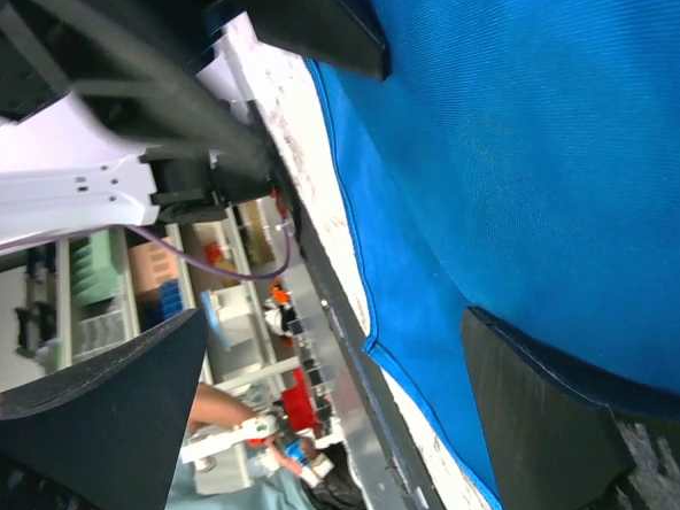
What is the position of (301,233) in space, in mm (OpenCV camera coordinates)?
(-44, -24, 515)

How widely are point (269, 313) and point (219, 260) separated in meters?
0.576

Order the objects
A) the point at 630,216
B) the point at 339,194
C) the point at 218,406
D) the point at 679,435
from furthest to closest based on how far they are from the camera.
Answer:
the point at 218,406, the point at 339,194, the point at 630,216, the point at 679,435

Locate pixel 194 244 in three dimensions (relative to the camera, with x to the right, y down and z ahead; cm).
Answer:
(-90.5, -6.8, 283.4)

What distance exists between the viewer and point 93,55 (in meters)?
0.153

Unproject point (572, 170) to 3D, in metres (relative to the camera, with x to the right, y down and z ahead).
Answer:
(0.046, -0.017, 0.087)

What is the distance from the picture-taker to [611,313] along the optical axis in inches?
3.50

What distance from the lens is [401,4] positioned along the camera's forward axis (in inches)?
5.12

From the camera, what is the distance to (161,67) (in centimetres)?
12.7

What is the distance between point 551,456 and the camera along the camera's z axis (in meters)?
0.083

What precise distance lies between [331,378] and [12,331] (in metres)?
2.617

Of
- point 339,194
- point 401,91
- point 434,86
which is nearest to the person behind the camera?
point 434,86

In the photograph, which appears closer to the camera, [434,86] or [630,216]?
[630,216]

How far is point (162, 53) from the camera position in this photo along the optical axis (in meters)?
0.126

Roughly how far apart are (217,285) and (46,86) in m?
2.440

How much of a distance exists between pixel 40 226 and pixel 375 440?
39.6cm

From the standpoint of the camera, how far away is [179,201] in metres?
0.493

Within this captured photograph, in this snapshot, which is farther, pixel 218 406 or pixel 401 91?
pixel 218 406

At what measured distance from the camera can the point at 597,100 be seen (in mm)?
76

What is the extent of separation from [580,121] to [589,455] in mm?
58

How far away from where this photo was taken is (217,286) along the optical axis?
260.6cm

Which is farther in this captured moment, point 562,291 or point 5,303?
point 5,303

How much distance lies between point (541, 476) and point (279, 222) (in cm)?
63.0
